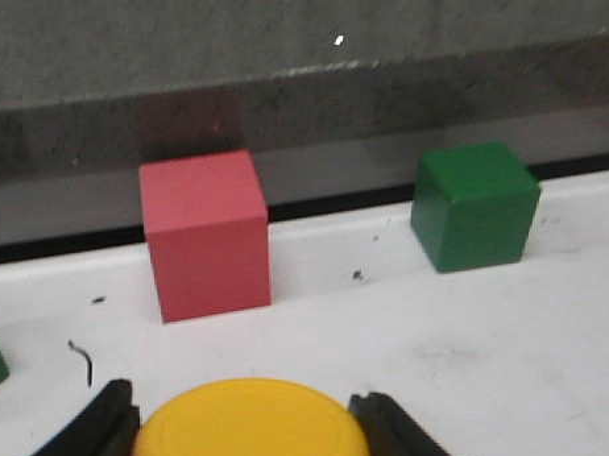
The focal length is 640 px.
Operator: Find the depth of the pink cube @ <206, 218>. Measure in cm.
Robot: Roughly 31.1 cm from the viewpoint.
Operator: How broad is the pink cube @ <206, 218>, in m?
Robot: 0.057 m
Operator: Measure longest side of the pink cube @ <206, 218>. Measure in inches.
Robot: I'd guess 3.3 in.
